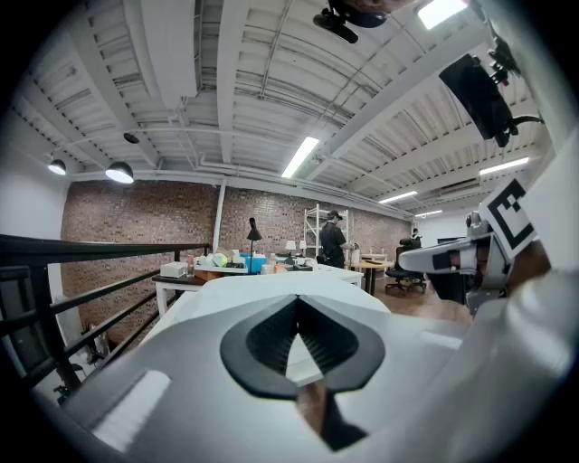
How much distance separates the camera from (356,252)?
2.228m

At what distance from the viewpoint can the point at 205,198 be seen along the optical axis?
2.808 metres

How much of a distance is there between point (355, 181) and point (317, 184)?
1.304 meters

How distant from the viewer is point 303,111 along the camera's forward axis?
1.667 meters

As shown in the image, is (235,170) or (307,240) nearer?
(235,170)

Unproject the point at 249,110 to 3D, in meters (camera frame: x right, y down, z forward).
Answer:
(-0.669, -1.801, 1.655)

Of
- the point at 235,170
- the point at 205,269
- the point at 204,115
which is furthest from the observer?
the point at 235,170

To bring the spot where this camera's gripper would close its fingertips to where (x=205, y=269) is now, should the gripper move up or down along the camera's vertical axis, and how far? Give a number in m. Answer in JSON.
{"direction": "down", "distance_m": 0.230}

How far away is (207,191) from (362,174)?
3.954 m

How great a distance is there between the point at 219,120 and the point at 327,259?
2582 millimetres

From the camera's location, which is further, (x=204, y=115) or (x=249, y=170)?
(x=249, y=170)

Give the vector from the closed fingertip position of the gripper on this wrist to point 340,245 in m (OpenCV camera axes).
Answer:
(0.707, 0.202, 1.885)

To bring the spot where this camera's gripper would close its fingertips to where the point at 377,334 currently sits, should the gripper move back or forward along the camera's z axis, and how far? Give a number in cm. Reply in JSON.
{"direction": "back", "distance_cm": 5.4}

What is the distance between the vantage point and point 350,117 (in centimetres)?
170.9

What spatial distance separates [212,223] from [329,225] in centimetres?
248.7

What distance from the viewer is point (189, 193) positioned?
2673 mm

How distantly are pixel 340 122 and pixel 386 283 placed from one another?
13.008ft

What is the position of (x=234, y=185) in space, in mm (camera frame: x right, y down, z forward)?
(-1394, -1025, 3052)

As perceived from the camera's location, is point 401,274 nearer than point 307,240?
Yes

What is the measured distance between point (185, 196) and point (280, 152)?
7.785 feet

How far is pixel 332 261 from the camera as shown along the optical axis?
6.560 feet

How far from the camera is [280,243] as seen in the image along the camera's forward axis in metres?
3.320

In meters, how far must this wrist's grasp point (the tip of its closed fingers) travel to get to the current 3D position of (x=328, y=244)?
2.015

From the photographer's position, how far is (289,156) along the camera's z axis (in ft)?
9.284

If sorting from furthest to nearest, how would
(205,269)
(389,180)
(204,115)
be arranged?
(389,180)
(204,115)
(205,269)

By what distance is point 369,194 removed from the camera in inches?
183.00

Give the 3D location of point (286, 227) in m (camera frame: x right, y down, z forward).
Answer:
(-0.171, -0.030, 3.439)
